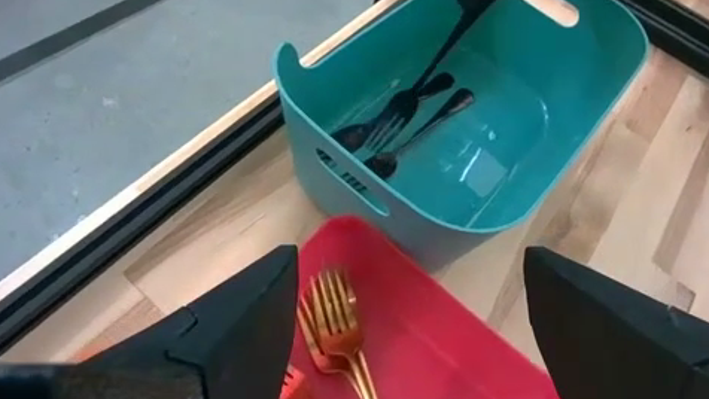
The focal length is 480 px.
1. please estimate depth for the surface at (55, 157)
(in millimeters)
About 1289mm from the camera.
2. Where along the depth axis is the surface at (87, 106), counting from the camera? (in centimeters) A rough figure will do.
138cm.
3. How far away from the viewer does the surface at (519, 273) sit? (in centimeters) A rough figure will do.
The camera is 38cm from the surface at (519, 273).
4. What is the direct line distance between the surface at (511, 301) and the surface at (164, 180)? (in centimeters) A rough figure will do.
28cm
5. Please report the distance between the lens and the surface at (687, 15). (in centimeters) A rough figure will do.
Estimated at 55cm.
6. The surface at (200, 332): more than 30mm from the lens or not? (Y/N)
Y
